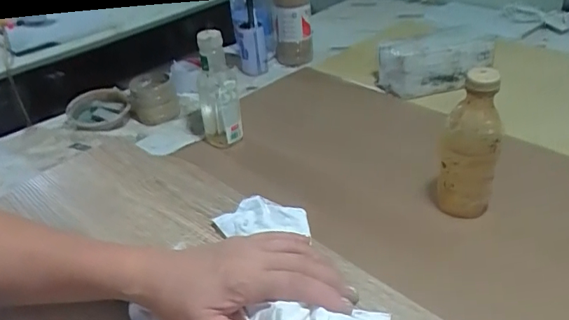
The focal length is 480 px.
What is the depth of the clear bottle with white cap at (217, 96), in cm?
83.2
